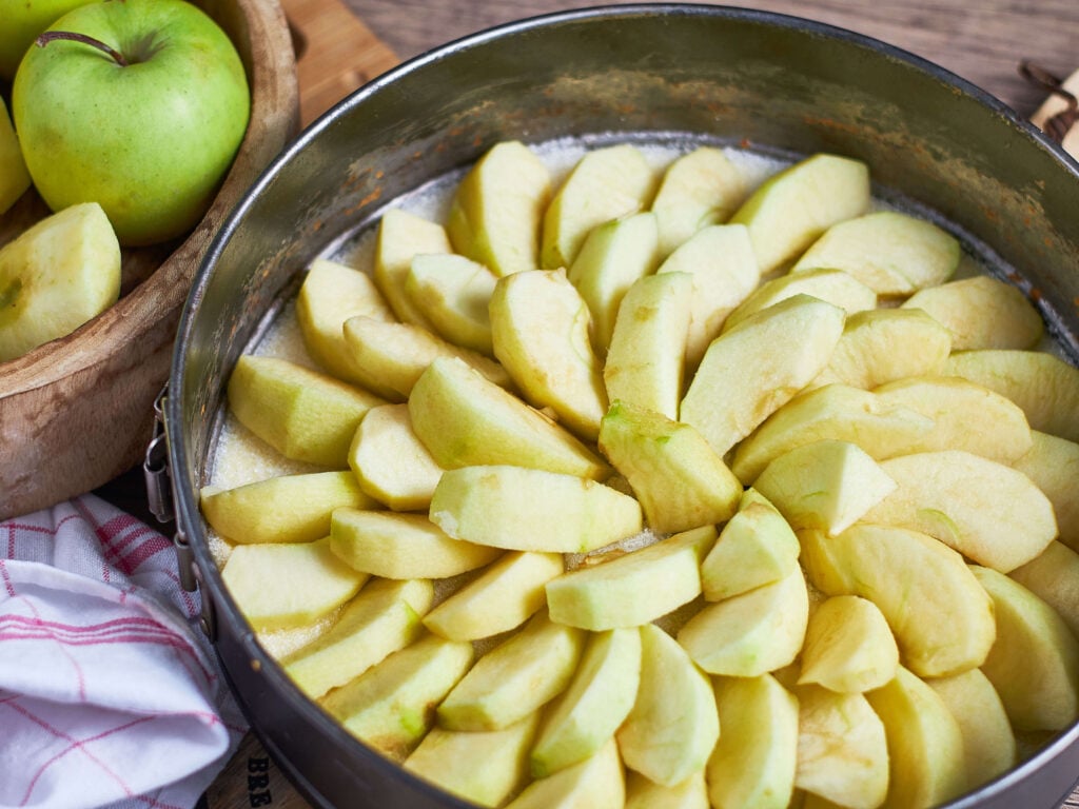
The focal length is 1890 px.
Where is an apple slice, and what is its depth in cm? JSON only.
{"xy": [532, 509], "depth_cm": 51.5}
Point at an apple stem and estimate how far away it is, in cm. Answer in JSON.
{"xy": [84, 41], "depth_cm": 58.7}
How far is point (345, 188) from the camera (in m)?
0.624
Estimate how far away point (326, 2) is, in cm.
69.9
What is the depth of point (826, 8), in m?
0.730
